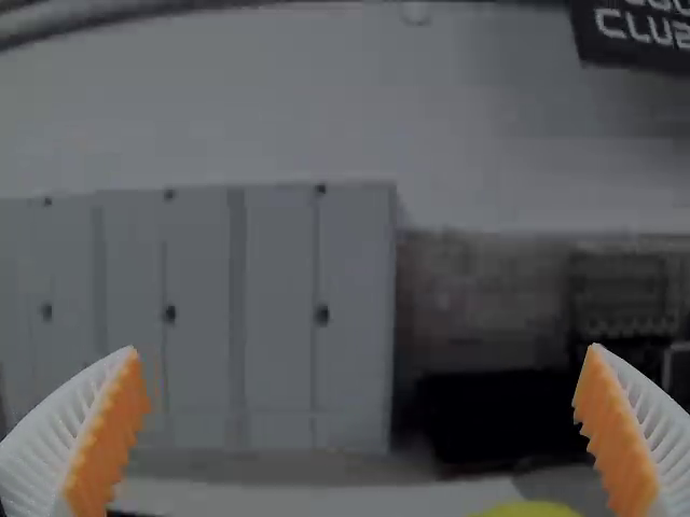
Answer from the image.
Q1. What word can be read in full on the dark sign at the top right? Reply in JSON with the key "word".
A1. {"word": "CLUB"}

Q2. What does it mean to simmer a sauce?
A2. Cook it gently just below boiling

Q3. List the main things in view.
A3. Gripper fingers, grey cabinets, a dark sign, dark objects, something yellow

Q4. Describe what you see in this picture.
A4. Between your two white-and-orange gripper fingers is a dim, blurry room with a row of pale grey cabinets against the wall, dark objects to their right, a dark sign above and something yellow at the bottom edge.

Q5. I need to know: is the cabinets at pixel (280, 323) over 800 cm from the camera? Yes or no?
A5. No

Q6. What's the camera's distance to the point at (523, 308), in centimetres?
A6. It's about 424 cm away.

